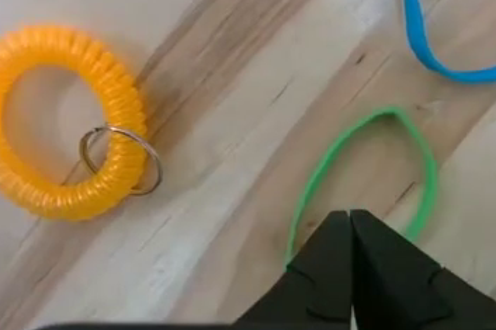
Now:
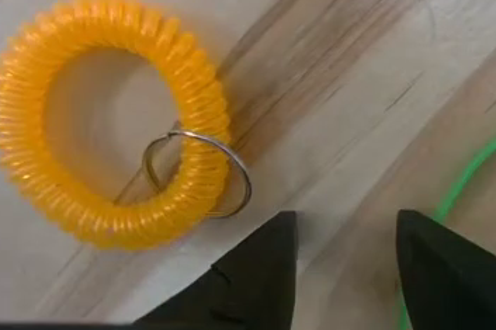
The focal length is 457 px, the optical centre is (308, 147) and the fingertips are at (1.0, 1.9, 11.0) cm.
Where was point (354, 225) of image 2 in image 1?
[253, 196]
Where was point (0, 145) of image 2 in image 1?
out of view
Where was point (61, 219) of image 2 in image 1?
[16, 198]
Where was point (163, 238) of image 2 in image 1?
[98, 209]
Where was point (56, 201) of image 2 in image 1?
[13, 183]
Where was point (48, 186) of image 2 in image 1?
[6, 171]
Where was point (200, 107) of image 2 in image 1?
[120, 107]
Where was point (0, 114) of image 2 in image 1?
out of view
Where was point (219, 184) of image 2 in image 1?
[139, 166]
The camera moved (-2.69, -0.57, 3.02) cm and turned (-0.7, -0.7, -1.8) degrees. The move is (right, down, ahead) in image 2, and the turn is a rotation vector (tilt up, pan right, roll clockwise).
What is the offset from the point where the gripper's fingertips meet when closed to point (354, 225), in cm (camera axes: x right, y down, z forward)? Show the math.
Same point in image 1: (253, 196)
Lens distortion: small
With the camera's turn undone = (253, 196) rotated by (0.7, 0.7, 1.8) degrees = (257, 189)
Parallax in x = 257 - 354 = -97 px
Pixels from centre = 257 - 308 = -51 px
Depth = (focal length * move right - pixels from centre * move ahead) / parallax = (457 * (-2.69) - (-51) * 3.02) / (-97) = (-1229.33 - (-154.02)) / (-97) = -1075.31 / (-97) = 11.1 cm
Right of the camera = (x - centre x) * depth / focal length = (354 - 308) * 11.1 / 457 = 1.1 cm
Down from the camera = (y - centre y) * depth / focal length = (225 - 147) * 11.1 / 457 = 1.9 cm
Offset = (right, down, depth) - fingertips = (1.1, 1.9, 11.1) - (1.0, 1.9, 11.0) = (0.1, 0.0, 0.1) cm
Between the fingers? yes
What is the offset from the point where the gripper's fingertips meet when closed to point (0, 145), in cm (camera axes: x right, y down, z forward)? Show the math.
Same point in image 1: out of view, so can't triangulate
Depth by eye: about 9.4 cm
Right of the camera = (x - centre x) * depth / focal length = (0 - 308) * 9.4 / 457 = -6.3 cm
Down from the camera = (y - centre y) * depth / focal length = (145 - 147) * 9.4 / 457 = 0.0 cm
Offset = (right, down, depth) - fingertips = (-6.3, 0.0, 9.4) - (1.0, 1.9, 11.0) = (-7.3, -1.9, -1.6) cm
Between the fingers? no
